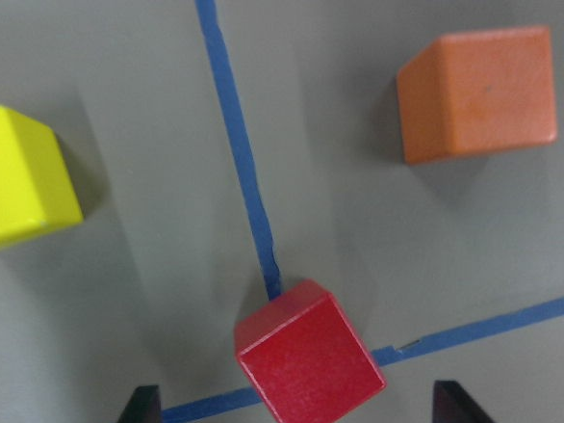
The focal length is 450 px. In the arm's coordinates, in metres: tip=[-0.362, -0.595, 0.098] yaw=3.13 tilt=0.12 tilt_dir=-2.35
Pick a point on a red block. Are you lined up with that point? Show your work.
Red block: at (310, 368)
Where the gripper would land: (277, 354)
Error right in the picture: about 0.016 m
Error up in the picture: about -0.008 m
Picture right, in the arm's axes = (cos(yaw), sin(yaw)) = (cos(3.13), sin(3.13)) = (-1.000, 0.012)
Picture up, in the arm's axes = (-sin(yaw), cos(yaw)) = (-0.012, -1.000)
Move = error right * picture right + error up * picture up = 0.016 * (-1.000, 0.012) + (-0.008) * (-0.012, -1.000) = (-0.016, 0.008) m
Target = tip + move = (-0.362, -0.595) + (-0.016, 0.008) = (-0.378, -0.587) m
Distance to move = sqrt((-0.016)^2 + 0.008^2) = 0.018 m
Lined up (within 0.02 m)? 0.018 < 0.02, so yes
